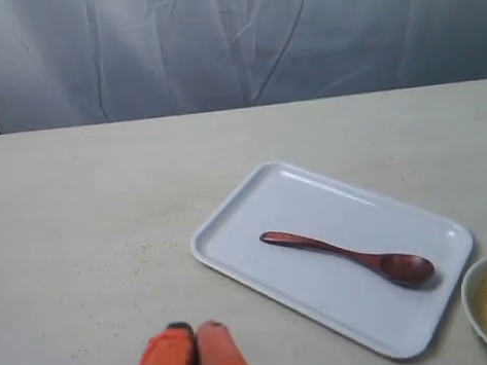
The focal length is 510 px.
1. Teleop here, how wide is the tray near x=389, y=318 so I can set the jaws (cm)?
Side to side, the width of the tray near x=389, y=318 is about 25.8 centimetres.
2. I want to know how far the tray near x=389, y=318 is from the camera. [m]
The camera is separated from the tray near x=389, y=318 by 0.489 metres.
